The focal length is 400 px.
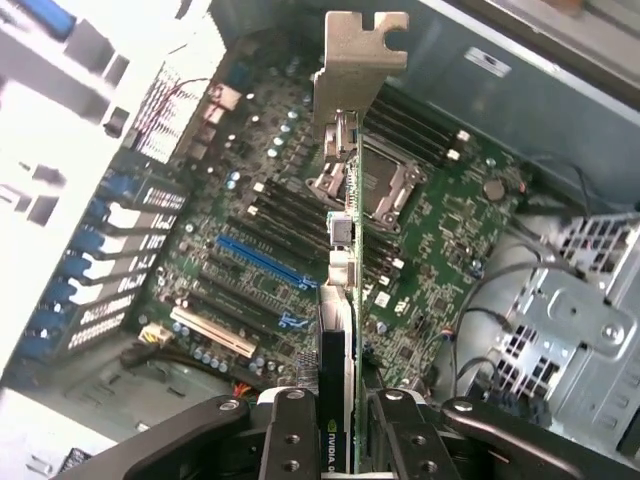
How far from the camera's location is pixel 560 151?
333mm

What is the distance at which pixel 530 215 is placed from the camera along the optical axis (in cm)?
39.9

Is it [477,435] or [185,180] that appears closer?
[477,435]

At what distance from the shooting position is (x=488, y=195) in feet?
1.246

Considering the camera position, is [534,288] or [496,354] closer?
[534,288]

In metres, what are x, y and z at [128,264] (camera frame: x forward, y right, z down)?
(0.322, -0.157, 0.016)

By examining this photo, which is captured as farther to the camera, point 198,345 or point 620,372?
point 198,345

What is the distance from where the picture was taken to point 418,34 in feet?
0.922

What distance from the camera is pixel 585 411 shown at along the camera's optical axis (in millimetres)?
309

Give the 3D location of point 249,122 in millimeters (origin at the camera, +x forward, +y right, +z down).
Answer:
(375, -66, -117)

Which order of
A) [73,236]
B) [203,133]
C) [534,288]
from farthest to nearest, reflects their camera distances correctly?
[203,133] > [534,288] > [73,236]

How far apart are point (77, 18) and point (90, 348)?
0.291 m

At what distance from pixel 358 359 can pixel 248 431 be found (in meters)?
0.045

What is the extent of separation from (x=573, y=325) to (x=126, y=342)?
382mm

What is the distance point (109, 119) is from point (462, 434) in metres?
0.239

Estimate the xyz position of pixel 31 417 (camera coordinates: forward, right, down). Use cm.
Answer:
(23.7, -17.5, 10.5)

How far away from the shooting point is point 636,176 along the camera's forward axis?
31.0 centimetres

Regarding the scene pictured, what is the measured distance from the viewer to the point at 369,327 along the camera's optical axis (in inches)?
15.15

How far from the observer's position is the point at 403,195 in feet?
1.239

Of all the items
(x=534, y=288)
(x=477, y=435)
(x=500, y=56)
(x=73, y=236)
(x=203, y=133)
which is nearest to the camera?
(x=477, y=435)

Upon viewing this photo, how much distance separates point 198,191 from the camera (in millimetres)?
379

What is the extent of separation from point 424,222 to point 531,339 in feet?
0.487

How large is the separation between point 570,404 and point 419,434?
0.299 metres
